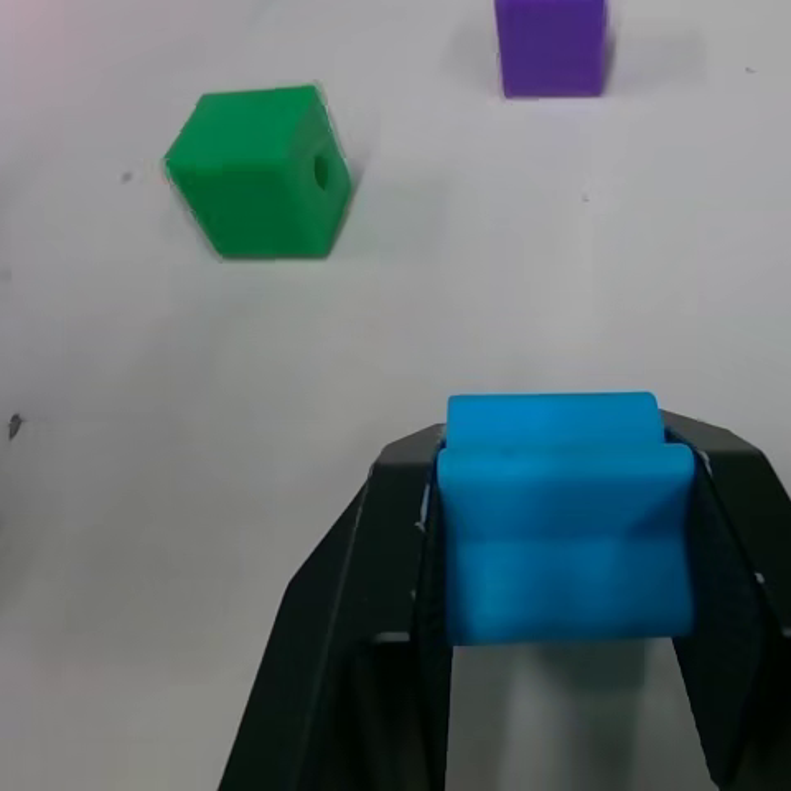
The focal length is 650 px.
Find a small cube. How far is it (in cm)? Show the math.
Pixel: (566, 510)
Edges: (563, 393), (573, 640)
Size in pixels = √((573 - 563)² + (640 - 393)²) = 247 px
Actual size ≈ 3.1 cm
Depth = focal length · actual size / size in pixels = 650 · 3.1 / 247 = 8.2 cm
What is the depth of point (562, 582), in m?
0.075
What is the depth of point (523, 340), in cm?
13.6
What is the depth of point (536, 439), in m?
0.083
